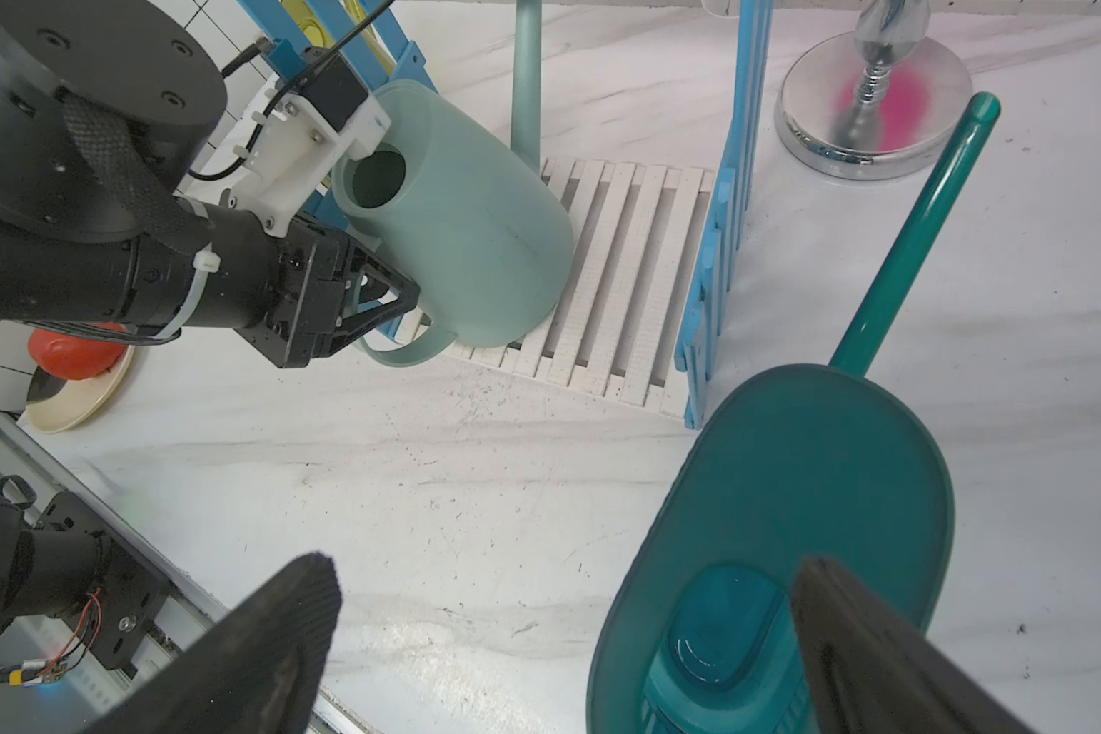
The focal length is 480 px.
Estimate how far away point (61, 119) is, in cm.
15.2
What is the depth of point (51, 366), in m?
0.533
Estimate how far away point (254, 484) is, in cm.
45.2
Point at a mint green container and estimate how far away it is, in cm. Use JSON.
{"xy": [463, 213], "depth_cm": 29.7}
